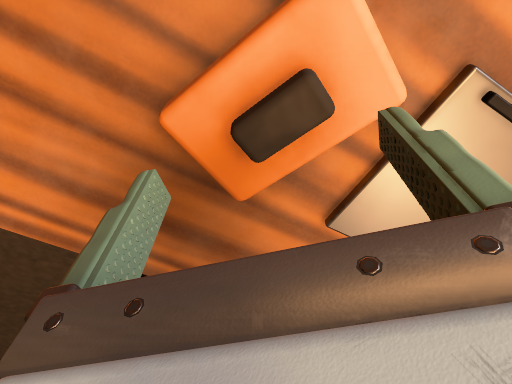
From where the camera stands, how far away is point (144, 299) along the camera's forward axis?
6.7cm

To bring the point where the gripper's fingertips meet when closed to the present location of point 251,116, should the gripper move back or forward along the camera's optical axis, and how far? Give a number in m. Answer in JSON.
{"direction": "forward", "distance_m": 0.021}

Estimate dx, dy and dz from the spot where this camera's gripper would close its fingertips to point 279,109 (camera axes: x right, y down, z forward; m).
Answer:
(0.009, -0.029, 0.016)

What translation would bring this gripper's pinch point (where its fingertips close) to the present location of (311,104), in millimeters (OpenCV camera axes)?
(26, -31, 14)

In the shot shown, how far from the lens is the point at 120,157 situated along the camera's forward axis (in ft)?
0.797

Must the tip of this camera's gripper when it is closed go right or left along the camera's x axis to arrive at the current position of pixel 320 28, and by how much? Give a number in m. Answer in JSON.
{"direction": "right", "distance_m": 0.030}

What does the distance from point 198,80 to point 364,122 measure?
108 millimetres

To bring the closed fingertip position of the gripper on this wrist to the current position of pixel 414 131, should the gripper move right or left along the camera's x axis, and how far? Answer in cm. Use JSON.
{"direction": "right", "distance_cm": 5.5}

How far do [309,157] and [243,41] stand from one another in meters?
0.085

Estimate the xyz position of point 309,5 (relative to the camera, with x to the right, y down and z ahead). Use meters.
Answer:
(0.028, -0.096, 0.156)

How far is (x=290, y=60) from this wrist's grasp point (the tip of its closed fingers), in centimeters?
6.3

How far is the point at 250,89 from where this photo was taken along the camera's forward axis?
7.12 inches

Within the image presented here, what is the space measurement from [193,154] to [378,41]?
0.131m

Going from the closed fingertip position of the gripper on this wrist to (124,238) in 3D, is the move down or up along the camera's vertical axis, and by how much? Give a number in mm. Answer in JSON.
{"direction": "down", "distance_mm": 35}

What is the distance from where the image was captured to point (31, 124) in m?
0.226

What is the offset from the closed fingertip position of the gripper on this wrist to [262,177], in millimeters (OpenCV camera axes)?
(0, 7, 66)

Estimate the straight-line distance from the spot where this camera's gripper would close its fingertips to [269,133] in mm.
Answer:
30

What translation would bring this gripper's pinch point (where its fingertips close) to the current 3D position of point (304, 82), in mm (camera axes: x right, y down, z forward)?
(21, -41, 8)

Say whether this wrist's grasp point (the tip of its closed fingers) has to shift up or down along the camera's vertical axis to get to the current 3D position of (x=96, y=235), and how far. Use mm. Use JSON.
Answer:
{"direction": "down", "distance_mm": 34}

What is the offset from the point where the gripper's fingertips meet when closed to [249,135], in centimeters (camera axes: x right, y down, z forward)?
(-0.8, -1.6, 2.5)
